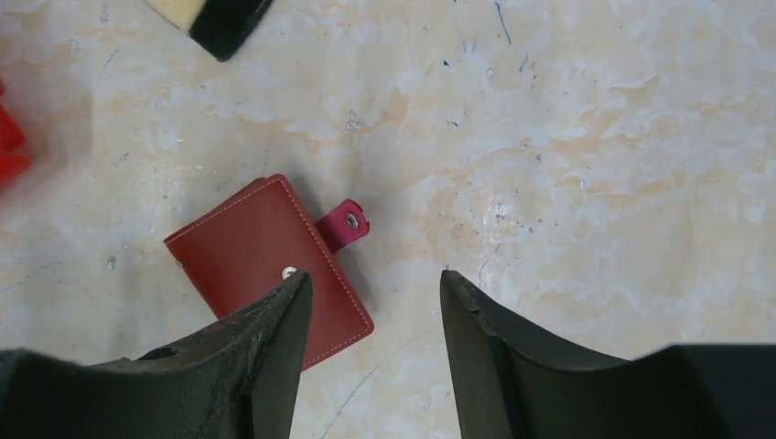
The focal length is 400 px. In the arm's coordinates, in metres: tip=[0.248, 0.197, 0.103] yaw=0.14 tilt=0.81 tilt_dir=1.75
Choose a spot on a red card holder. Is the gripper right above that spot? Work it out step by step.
Red card holder: pixel (257, 240)
Where the gripper would land: (385, 246)
Error right in the picture ~ -0.069 m
Error up in the picture ~ 0.006 m
Picture right, in the arm's axes = (cos(yaw), sin(yaw)) = (cos(0.14), sin(0.14)) = (0.990, 0.140)
Picture up, in the arm's axes = (-sin(yaw), cos(yaw)) = (-0.140, 0.990)
Move = error right * picture right + error up * picture up = -0.069 * (0.990, 0.140) + 0.006 * (-0.140, 0.990) = (-0.069, -0.004) m
Goal = tip + move = (0.248, 0.197) + (-0.069, -0.004) = (0.179, 0.193) m
Length of the move = sqrt((-0.069)**2 + (-0.004)**2) = 0.069 m
Lined up (within 0.02 m)? 0.069 >= 0.02, so no
